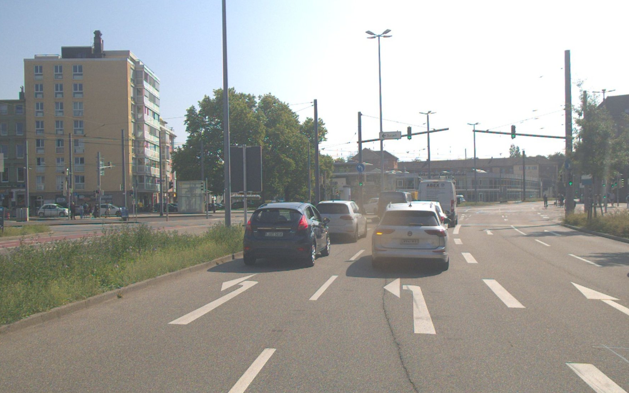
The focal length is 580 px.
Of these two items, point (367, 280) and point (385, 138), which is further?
point (385, 138)

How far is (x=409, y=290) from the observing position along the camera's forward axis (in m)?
9.92

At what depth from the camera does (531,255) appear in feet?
53.3

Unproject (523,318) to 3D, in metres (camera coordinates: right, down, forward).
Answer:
(2.74, 1.53, 7.57)

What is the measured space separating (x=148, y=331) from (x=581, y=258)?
12.4 meters

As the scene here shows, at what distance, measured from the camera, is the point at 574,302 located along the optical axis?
8838 millimetres

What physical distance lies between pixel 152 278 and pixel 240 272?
239cm

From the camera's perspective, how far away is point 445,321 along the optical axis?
7.40 metres

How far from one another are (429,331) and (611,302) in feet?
11.8

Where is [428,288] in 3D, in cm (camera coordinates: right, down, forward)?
(200, 154, 1007)

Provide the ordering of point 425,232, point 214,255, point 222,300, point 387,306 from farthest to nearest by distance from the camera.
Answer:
point 214,255 → point 425,232 → point 222,300 → point 387,306

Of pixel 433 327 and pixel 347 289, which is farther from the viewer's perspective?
pixel 347 289

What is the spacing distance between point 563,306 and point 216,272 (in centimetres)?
672

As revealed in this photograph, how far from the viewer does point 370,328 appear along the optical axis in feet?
22.7

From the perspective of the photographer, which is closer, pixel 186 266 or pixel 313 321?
pixel 313 321

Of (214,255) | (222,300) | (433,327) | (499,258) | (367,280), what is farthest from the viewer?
(499,258)

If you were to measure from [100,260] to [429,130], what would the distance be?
108 feet

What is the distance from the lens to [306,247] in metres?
12.8

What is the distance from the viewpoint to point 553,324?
7272 mm

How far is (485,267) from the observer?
13359 mm

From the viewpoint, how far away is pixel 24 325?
6.68m

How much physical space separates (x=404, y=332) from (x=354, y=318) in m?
1.01

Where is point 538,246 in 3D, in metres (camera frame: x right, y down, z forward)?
(7.51, 1.58, 19.40)
